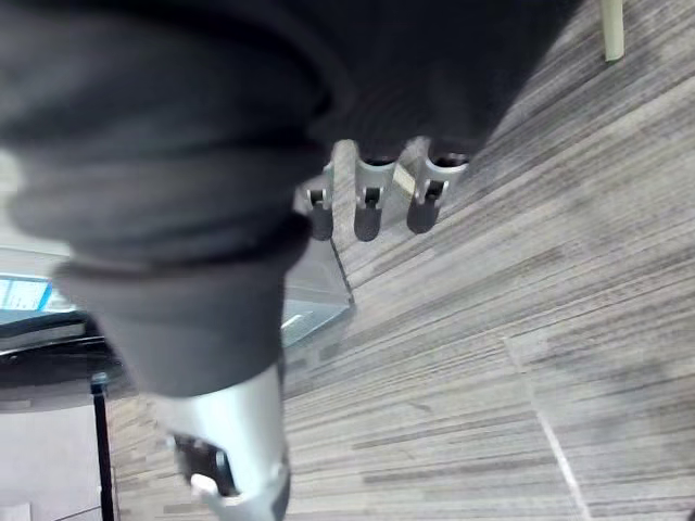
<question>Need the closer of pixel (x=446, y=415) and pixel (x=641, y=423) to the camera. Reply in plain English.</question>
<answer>Going with pixel (x=641, y=423).</answer>
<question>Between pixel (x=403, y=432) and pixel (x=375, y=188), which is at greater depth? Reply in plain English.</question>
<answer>The more distant is pixel (x=403, y=432).</answer>
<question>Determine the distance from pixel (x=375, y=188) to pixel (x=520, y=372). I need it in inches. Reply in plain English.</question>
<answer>My estimate is 20 inches.</answer>
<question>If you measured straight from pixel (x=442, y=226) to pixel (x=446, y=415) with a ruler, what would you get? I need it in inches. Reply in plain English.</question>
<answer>Around 14 inches.</answer>
